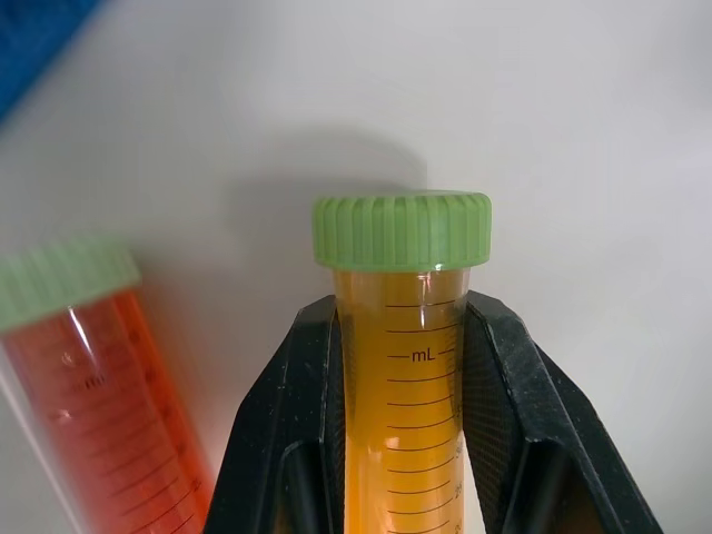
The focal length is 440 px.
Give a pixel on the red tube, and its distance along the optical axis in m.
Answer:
[96,379], 0.096 m

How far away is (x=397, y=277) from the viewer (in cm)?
7.9

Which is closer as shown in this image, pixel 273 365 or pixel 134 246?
pixel 273 365

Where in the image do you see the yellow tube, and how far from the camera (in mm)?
(399,367), 82 mm

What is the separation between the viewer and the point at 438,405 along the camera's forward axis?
85 millimetres

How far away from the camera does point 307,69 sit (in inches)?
3.93

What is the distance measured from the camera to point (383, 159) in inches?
4.02

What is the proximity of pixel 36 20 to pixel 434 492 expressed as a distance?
5.07 inches

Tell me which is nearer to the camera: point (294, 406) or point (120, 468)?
point (294, 406)

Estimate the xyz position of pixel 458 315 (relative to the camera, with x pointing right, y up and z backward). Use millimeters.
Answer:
(20, -9, -85)

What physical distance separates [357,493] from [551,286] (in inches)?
2.54

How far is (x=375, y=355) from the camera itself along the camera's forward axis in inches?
3.28

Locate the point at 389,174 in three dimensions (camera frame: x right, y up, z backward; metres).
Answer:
(0.008, 0.022, -0.103)

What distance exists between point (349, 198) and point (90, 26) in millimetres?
78

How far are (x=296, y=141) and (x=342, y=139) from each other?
0.011 metres

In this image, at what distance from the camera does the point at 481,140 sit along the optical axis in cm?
10.1

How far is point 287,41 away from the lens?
99mm

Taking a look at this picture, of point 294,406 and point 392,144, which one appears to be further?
point 392,144

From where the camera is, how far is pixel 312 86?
100 millimetres
